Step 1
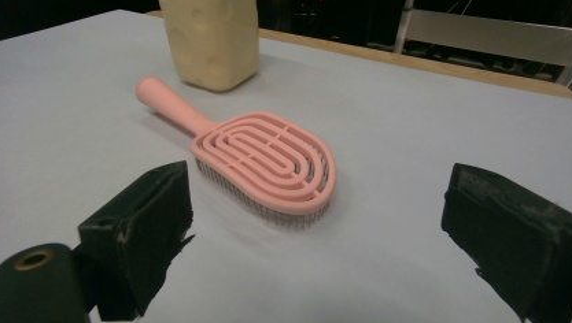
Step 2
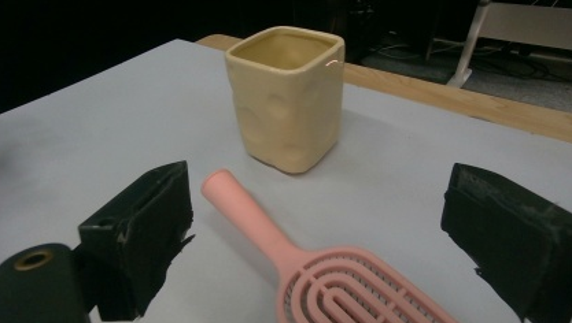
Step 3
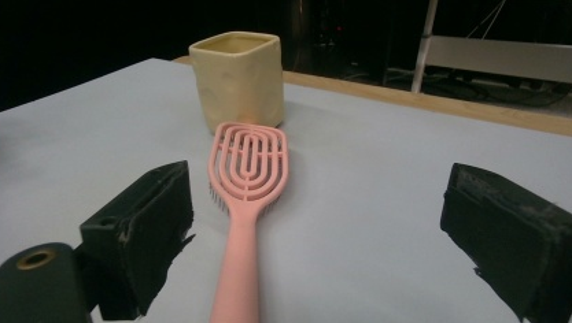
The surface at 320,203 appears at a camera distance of 0.277m.
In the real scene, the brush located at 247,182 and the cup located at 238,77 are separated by 0.115m, point to point.
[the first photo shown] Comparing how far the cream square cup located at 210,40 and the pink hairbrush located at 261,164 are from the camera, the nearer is the pink hairbrush.
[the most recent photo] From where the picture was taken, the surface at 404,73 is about 2.002m away.
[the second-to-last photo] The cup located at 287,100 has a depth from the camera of 0.227m.
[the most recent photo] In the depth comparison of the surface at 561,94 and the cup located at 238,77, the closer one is the cup located at 238,77.
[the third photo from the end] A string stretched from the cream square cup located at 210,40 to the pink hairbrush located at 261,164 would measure 0.164m.
